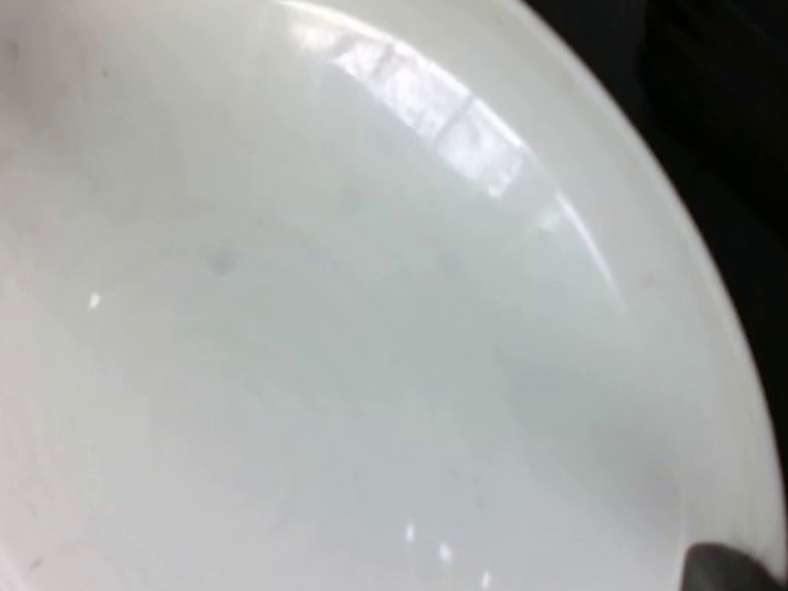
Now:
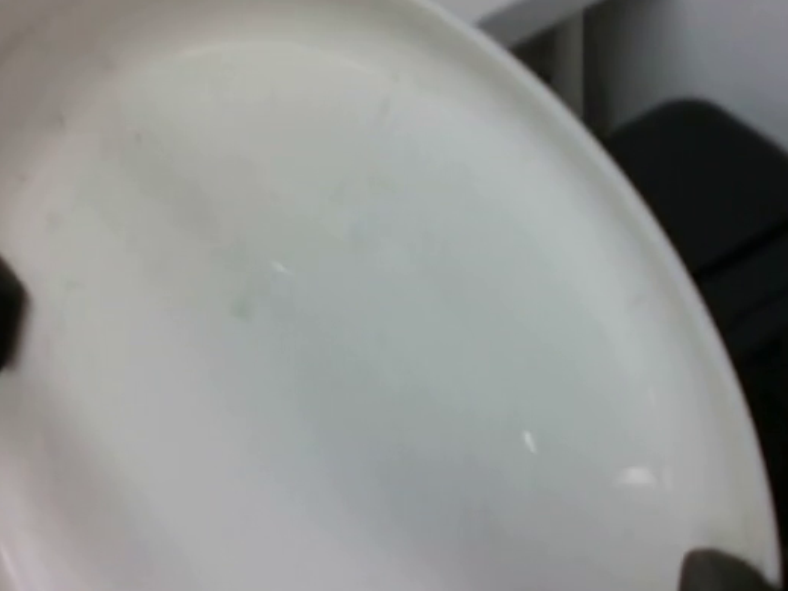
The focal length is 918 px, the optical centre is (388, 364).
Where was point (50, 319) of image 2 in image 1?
out of view
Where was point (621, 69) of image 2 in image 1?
out of view
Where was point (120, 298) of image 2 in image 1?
out of view
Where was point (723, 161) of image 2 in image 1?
out of view
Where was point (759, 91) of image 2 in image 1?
out of view
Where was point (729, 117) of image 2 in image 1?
out of view
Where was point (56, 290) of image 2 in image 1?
out of view
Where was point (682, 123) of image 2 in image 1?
out of view
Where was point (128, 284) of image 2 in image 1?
out of view
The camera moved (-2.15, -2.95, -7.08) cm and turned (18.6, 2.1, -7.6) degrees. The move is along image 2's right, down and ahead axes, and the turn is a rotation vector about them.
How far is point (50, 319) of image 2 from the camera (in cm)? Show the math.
Same point in image 1: out of view, so can't triangulate
Depth by eye ≈ 18.4 cm
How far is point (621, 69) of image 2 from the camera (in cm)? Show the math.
Same point in image 1: out of view, so can't triangulate
Depth by eye ≈ 79.8 cm
